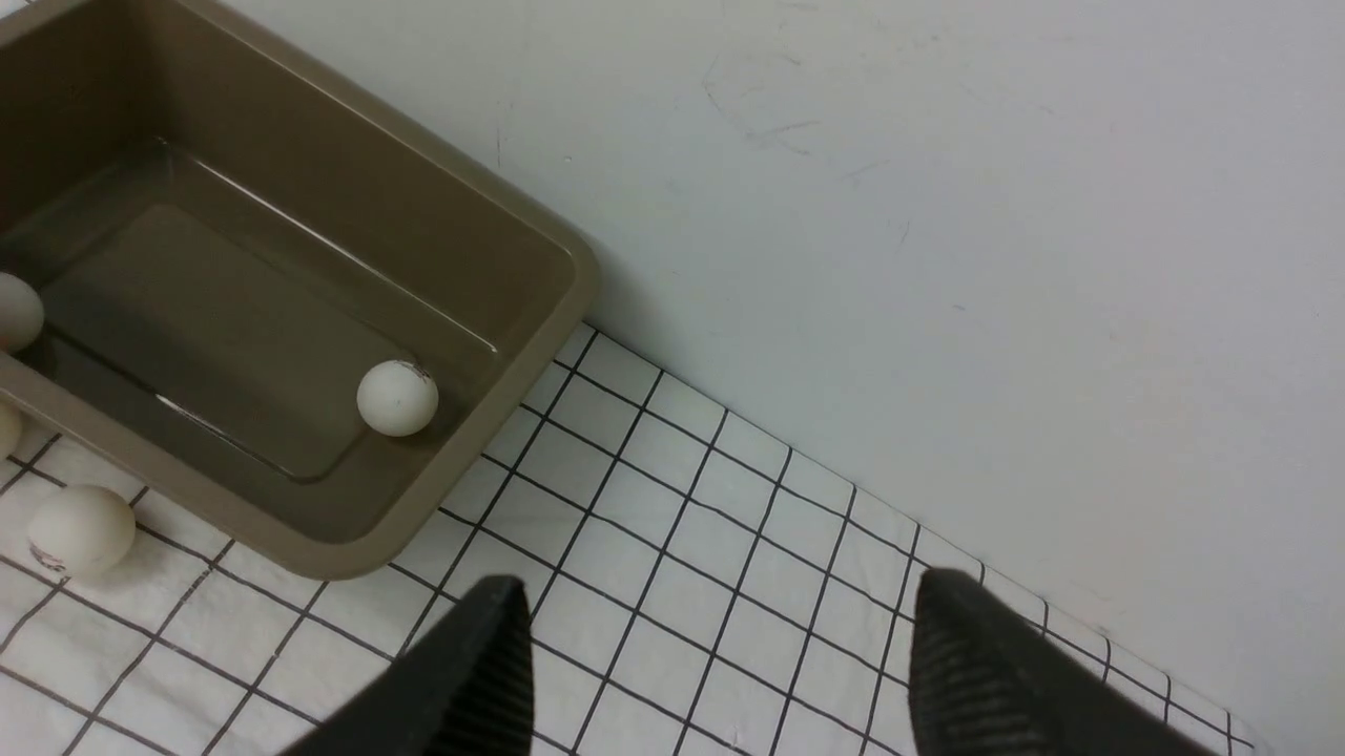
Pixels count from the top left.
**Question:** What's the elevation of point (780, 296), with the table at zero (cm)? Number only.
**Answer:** 10.6

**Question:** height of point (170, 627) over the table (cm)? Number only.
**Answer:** 0.0

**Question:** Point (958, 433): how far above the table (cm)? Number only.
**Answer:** 8.6

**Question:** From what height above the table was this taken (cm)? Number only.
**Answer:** 47.1

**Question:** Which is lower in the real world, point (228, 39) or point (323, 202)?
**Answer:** point (323, 202)

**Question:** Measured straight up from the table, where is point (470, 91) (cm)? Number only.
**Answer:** 11.4

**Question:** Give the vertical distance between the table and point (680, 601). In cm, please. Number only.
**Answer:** 0.0

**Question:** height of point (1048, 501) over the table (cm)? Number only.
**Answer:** 7.7

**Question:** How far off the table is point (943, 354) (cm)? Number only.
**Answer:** 13.0

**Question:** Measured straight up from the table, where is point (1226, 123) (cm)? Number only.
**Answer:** 30.4

